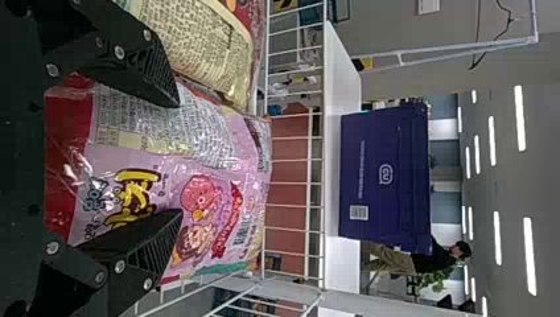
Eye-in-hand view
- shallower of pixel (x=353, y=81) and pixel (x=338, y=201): Pixel (x=338, y=201).
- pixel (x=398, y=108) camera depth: 4 ft.
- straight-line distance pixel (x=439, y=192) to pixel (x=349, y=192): 31 ft.
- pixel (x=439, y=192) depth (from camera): 30 ft.
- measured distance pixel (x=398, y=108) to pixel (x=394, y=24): 4 ft.
